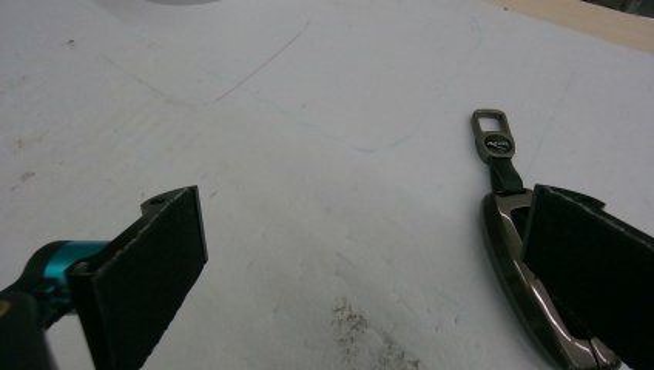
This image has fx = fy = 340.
The surface at (199, 285) lies at roughly 0.17 meters from the camera.
The surface at (349, 279) lies at roughly 0.17 meters from the camera.
The surface at (278, 147) lies at roughly 0.22 meters from the camera.
The surface at (77, 218) lies at roughly 0.19 meters from the camera.
The surface at (426, 191) lies at roughly 0.20 meters from the camera.
The surface at (93, 162) lies at roughly 0.22 meters from the camera.
